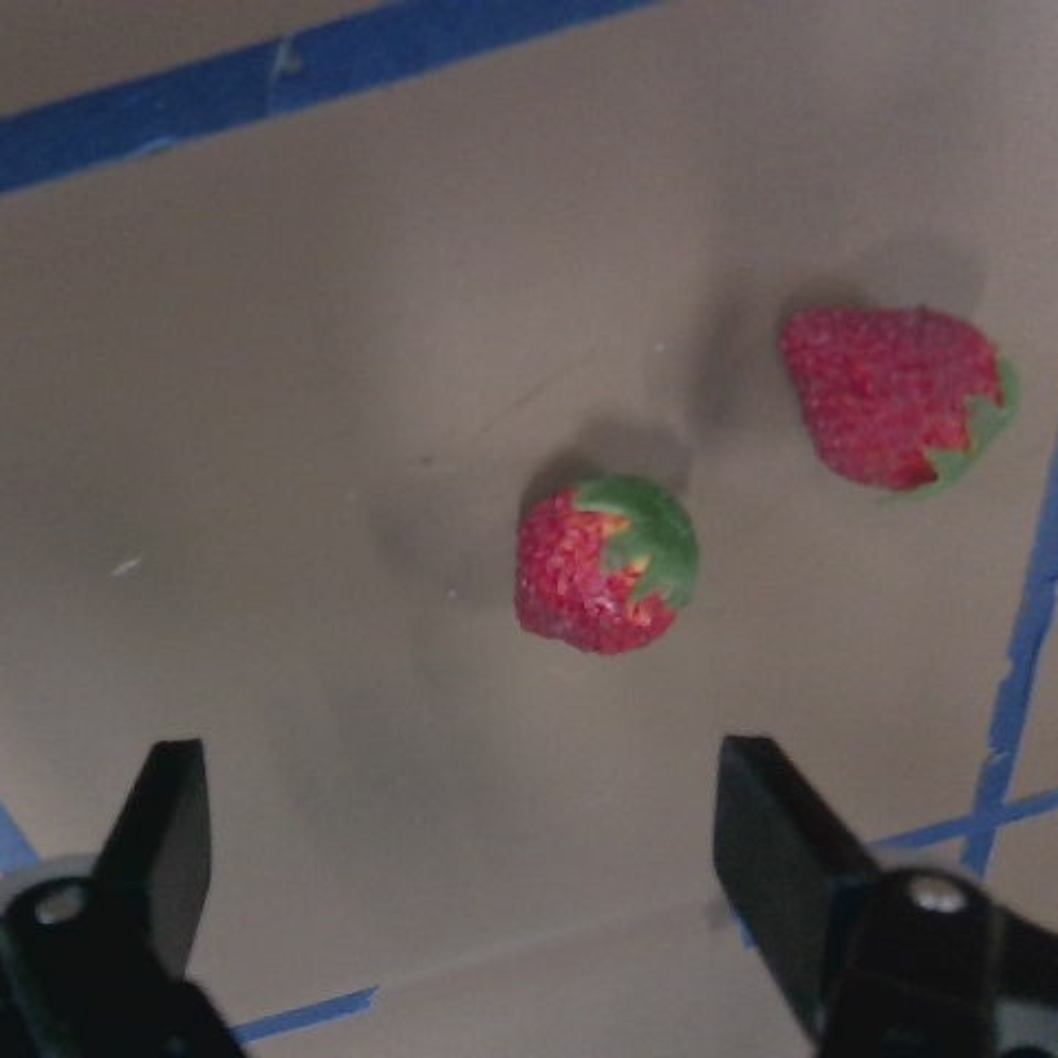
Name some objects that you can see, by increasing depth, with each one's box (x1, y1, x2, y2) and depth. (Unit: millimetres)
1. red strawberry: [780, 309, 1018, 492]; 165 mm
2. red strawberry: [516, 476, 699, 655]; 174 mm

